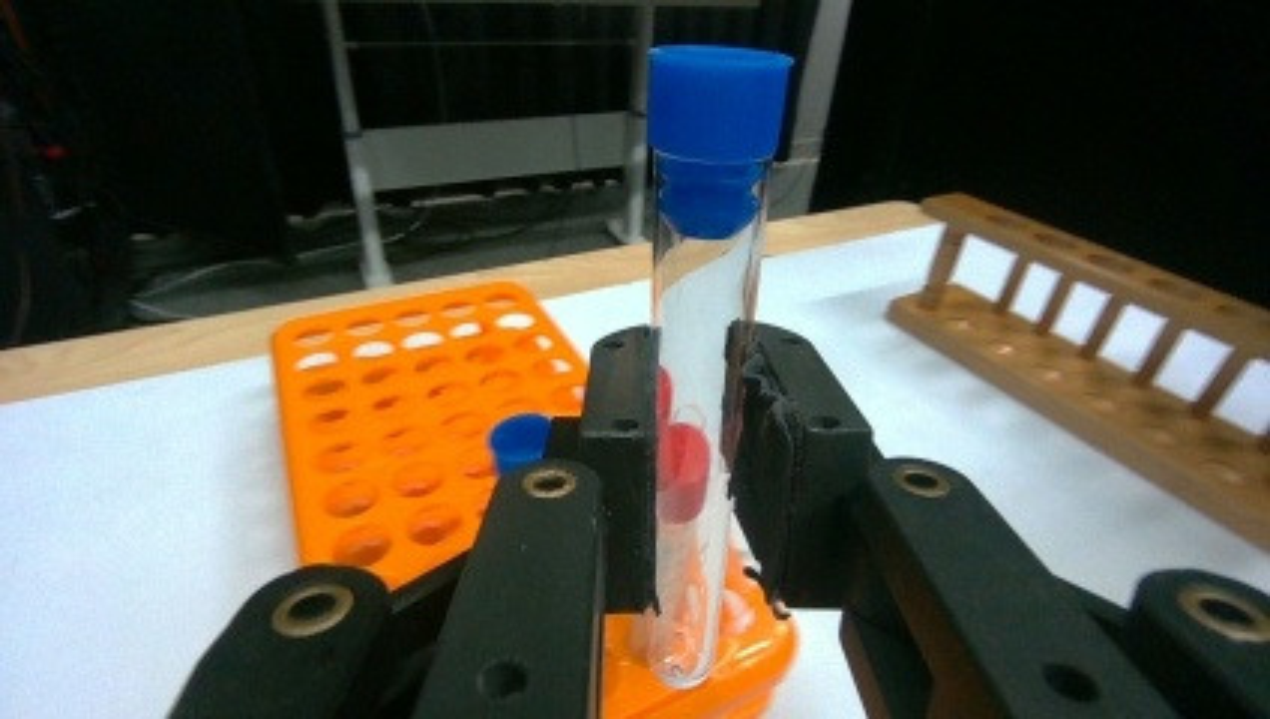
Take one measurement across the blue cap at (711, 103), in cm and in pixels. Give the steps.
Real span ≈ 1.3 cm
Edge pixels: (648, 99), (782, 108)
Apparent span = √((782 − 648)² + (108 − 99)²) = 134 px
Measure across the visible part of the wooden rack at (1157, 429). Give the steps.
Real span ≈ 8.8 cm
Edge pixels: (1067, 424), (1158, 270)
Apparent span = √((1158 − 1067)² + (424 − 270)²) = 179 px
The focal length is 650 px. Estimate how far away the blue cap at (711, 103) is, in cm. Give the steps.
Distance = focal length × real span ÷ apparent span = 650 × 1.3 ÷ 134 = 6.3 cm
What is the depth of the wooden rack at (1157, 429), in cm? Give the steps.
Distance = focal length × real span ÷ apparent span = 650 × 8.8 ÷ 179 = 32.0 cm
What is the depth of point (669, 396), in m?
0.082
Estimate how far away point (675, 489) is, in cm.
8.8
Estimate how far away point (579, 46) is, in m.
1.983
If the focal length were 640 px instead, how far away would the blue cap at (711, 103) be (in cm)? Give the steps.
Distance = focal length × real span ÷ apparent span = 640 × 1.3 ÷ 134 = 6.2 cm
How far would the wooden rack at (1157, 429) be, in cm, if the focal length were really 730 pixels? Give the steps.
Distance = focal length × real span ÷ apparent span = 730 × 8.8 ÷ 179 = 35.9 cm
